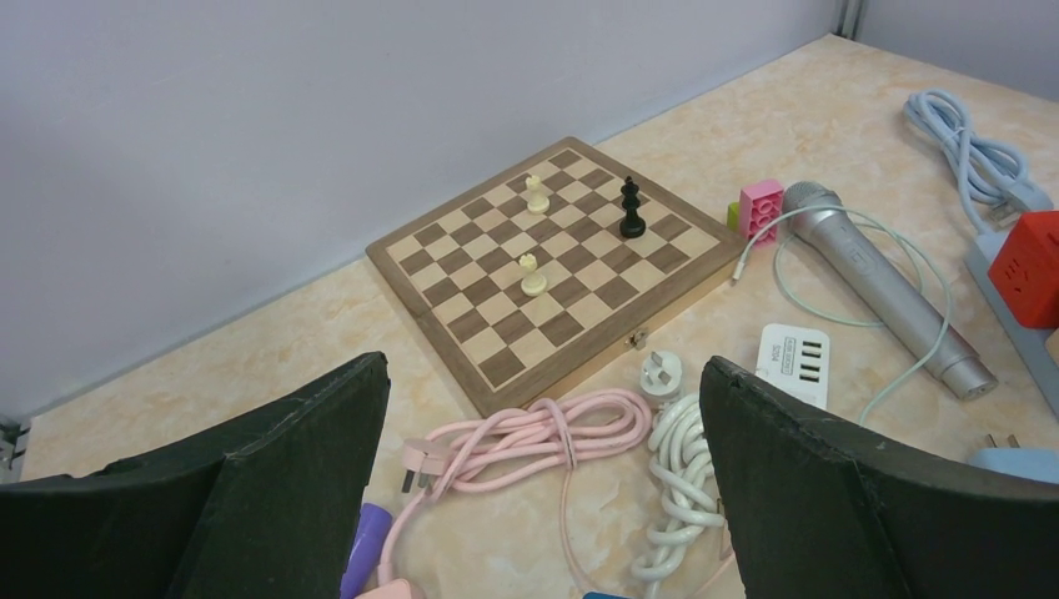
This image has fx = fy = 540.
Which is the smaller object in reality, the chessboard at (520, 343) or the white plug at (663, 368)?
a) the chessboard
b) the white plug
b
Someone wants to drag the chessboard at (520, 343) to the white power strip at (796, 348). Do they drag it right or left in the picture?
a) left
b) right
b
